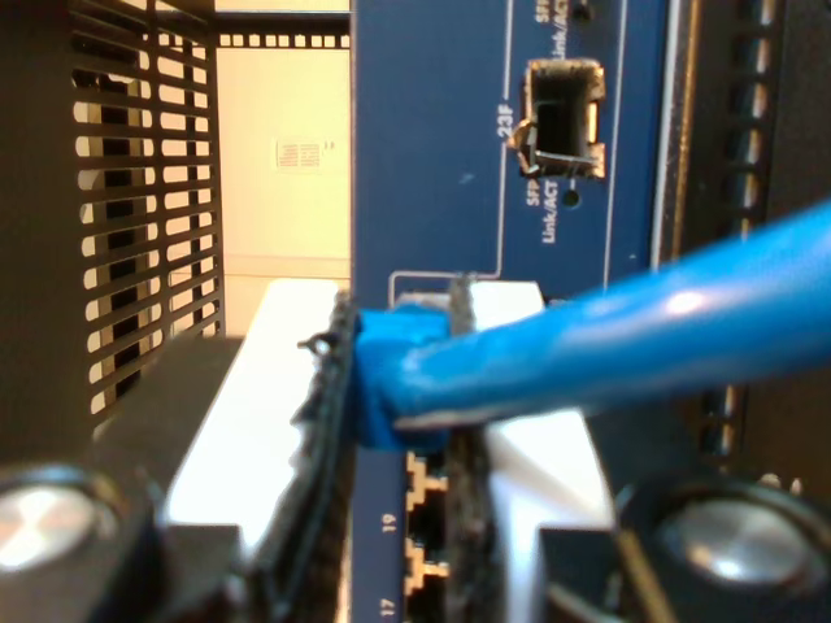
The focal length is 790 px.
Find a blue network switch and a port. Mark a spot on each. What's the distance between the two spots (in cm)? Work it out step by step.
Blue network switch: at (446, 204), depth ≈ 11.4 cm
Port: at (555, 139), depth ≈ 11.2 cm
Offset across the image ≈ 1.8 cm
Depth offset = 11.4 − 11.2 = 0.2 cm
Distance = √(offset across the image² + depth offset²) = √(1.8² + 0.2²) = 1.8 cm
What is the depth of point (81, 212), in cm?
33.6
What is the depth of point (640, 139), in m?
0.110
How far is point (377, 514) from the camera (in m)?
0.125
